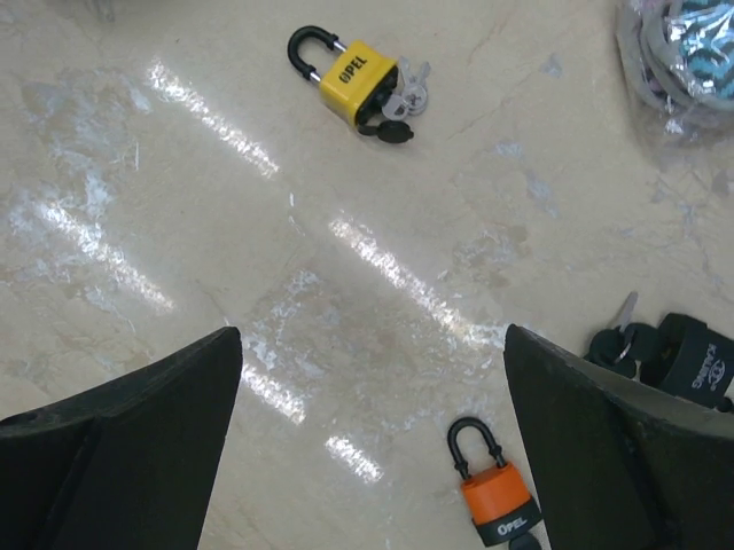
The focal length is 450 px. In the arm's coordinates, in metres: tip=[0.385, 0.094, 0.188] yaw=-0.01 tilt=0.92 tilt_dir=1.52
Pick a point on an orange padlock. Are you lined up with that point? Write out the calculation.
Orange padlock: at (499, 497)
Spot straight below the gripper: (361, 317)
Offset right in the image ≈ 0.094 m
Offset up in the image ≈ -0.124 m
Image right, in the arm's axes = (cos(yaw), sin(yaw)) = (cos(-0.01), sin(-0.01)) = (1.000, -0.010)
Image up, in the arm's axes = (-sin(yaw), cos(yaw)) = (0.010, 1.000)
Move = offset right × image right + offset up × image up = 0.094 × (1.000, -0.010) + (-0.124) × (0.010, 1.000) = (0.093, -0.125) m
Target = tip + move = (0.385, 0.094) + (0.093, -0.125) = (0.478, -0.031) m
Distance to move = √(0.093² + (-0.125)²) = 0.156 m
Lined up (within 0.02 m)? 0.156 ≥ 0.02, so no
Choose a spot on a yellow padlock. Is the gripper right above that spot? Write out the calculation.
Yellow padlock: at (350, 78)
Spot straight below the gripper: (361, 317)
Offset right in the image ≈ -0.009 m
Offset up in the image ≈ 0.159 m
Image right, in the arm's axes = (cos(yaw), sin(yaw)) = (cos(-0.01), sin(-0.01)) = (1.000, -0.010)
Image up, in the arm's axes = (-sin(yaw), cos(yaw)) = (0.010, 1.000)
Move = offset right × image right + offset up × image up = -0.009 × (1.000, -0.010) + 0.159 × (0.010, 1.000) = (-0.007, 0.159) m
Target = tip + move = (0.385, 0.094) + (-0.007, 0.159) = (0.378, 0.253) m
Distance to move = √((-0.007)² + 0.159²) = 0.159 m
Lined up (within 0.02 m)? 0.159 ≥ 0.02, so no
